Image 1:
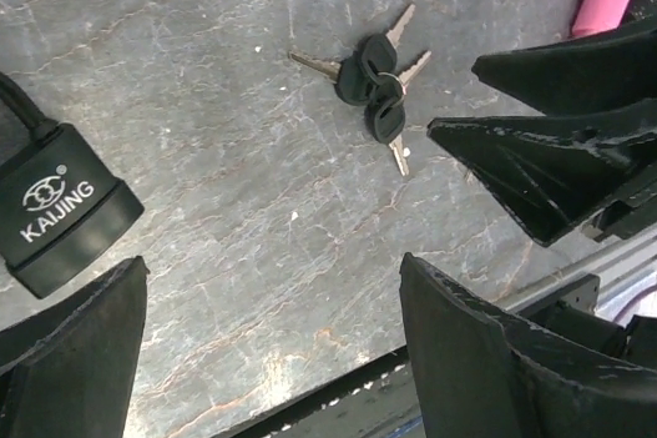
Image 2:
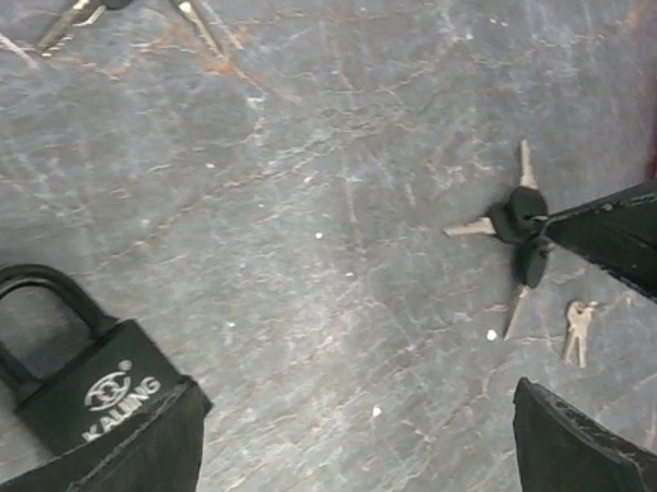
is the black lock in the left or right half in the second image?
Left
